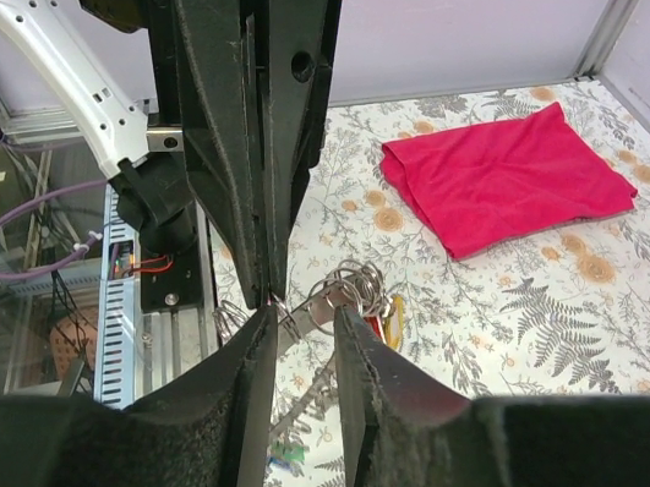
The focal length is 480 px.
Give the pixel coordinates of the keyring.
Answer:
(351, 288)

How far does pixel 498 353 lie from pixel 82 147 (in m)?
0.64

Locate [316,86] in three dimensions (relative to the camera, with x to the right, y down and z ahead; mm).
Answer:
(-4, -64, 196)

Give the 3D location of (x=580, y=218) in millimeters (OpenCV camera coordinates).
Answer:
(344, -34, 653)

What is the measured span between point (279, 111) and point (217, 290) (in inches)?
16.88

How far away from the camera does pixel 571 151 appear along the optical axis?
71.5 cm

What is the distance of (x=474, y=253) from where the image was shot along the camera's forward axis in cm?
60.9

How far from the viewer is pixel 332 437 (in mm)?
463

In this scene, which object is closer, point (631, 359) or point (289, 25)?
point (289, 25)

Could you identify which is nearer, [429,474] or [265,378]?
[429,474]

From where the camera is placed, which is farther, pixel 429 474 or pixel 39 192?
pixel 39 192

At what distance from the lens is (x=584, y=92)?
83.9 centimetres

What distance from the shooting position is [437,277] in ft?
1.92

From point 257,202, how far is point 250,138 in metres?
0.02

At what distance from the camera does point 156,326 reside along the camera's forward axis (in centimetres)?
52.5

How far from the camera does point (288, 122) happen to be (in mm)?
160

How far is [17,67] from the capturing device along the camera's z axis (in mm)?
675

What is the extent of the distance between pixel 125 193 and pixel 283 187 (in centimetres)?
36.3
